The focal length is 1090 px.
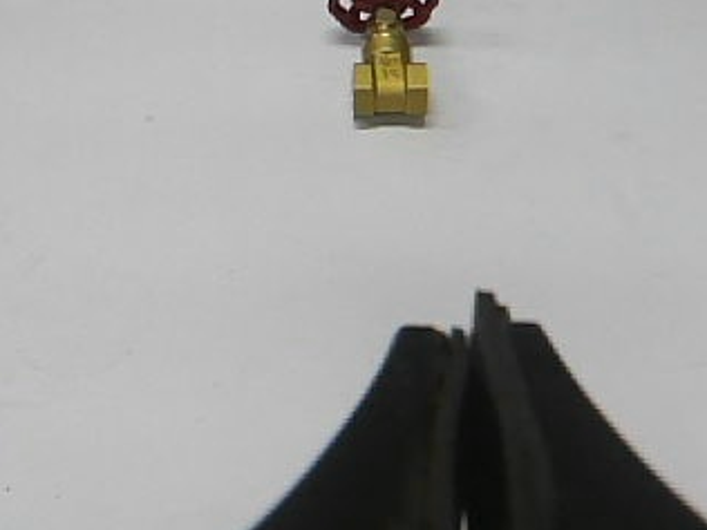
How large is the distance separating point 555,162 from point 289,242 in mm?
125

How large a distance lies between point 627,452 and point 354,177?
1.275 ft

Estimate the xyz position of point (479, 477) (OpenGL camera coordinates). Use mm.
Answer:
(13, -21, -113)

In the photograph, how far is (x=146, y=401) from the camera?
15.93 inches

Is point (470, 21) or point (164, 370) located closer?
point (164, 370)

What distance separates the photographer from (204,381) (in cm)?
41.0

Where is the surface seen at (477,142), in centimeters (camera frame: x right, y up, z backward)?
(5.6, 5.5, -49.1)

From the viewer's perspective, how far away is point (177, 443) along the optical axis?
1.291 ft

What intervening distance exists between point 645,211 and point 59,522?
10.11 inches

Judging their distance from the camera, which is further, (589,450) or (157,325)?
(157,325)

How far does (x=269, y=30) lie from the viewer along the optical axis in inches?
21.23

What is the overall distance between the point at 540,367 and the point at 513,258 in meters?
0.339

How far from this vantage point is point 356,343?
1.377ft

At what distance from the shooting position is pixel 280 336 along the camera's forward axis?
42.2 centimetres

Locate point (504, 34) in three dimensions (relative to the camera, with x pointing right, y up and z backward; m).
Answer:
(0.075, 0.115, -0.538)

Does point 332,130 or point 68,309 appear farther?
point 332,130

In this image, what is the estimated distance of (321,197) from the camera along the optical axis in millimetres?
468

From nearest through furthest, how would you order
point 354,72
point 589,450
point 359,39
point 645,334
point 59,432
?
point 589,450 < point 59,432 < point 645,334 < point 354,72 < point 359,39

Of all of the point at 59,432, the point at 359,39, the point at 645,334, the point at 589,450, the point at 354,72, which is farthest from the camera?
the point at 359,39

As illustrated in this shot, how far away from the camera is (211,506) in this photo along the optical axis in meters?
0.379

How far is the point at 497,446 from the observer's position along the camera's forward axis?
10.0cm

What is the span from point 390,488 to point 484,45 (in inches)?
18.39

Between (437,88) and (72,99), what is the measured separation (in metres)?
0.165
